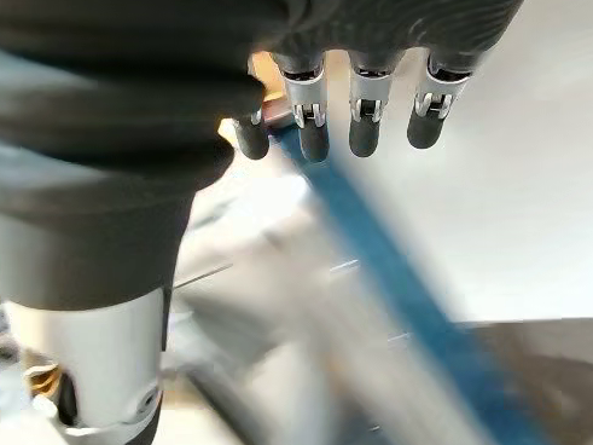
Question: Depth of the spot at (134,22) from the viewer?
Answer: Its depth is about 2.1 inches.

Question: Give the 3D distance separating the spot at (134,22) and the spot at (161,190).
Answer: ~1.0 inches

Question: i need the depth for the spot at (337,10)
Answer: The camera is 3.0 inches from the spot at (337,10).

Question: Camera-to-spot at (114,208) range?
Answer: 2.7 inches, roughly.

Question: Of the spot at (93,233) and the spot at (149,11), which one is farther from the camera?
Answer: That's the spot at (93,233).

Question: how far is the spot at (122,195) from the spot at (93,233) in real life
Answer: Somewhere around 0.5 inches.

